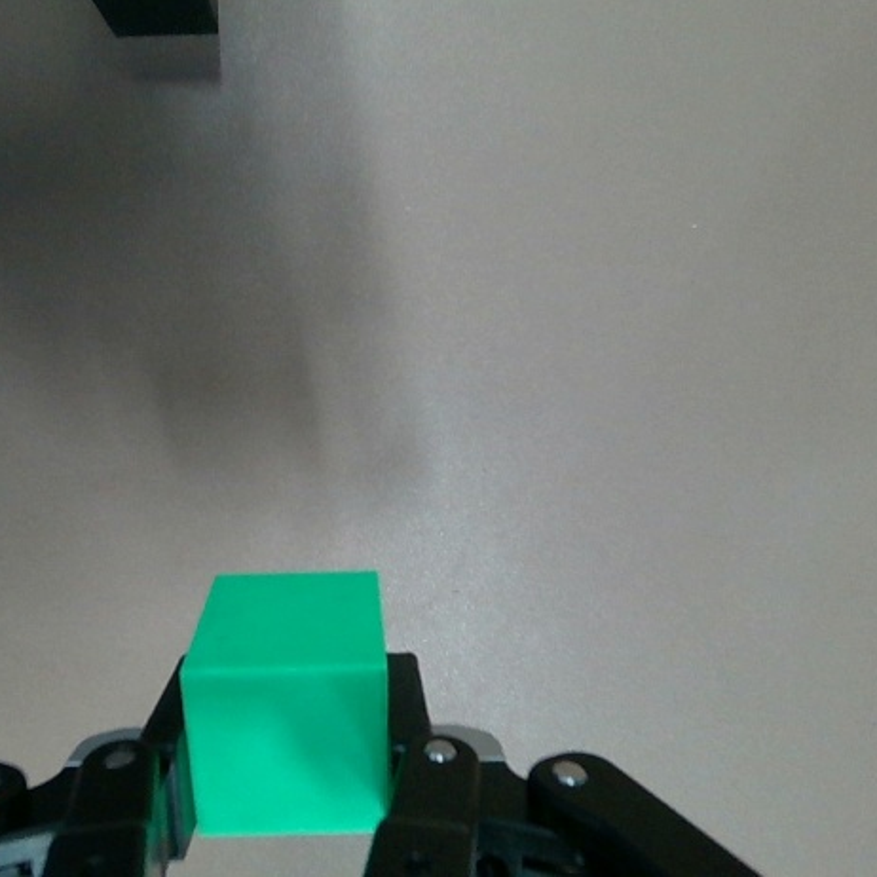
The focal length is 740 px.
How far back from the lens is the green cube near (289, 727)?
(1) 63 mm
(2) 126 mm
(2) 126 mm
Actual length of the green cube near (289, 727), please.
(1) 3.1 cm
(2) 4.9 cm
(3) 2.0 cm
(2) 4.9 cm
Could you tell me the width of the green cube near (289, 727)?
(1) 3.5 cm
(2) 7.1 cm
(1) 3.5 cm
